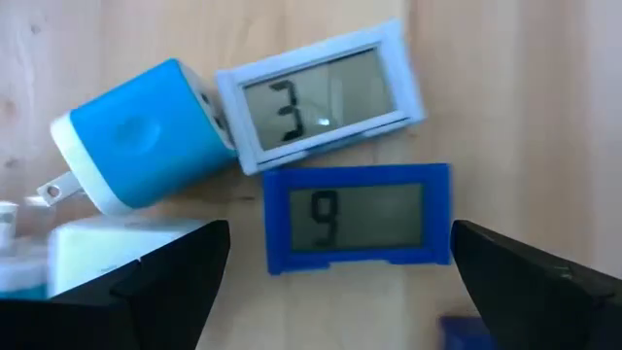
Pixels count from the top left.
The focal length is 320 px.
lateral correction for the white block @ [97, 255]: left
lateral move to align with the blue-and-white plug cube @ [136, 136]: 5.7 centimeters left
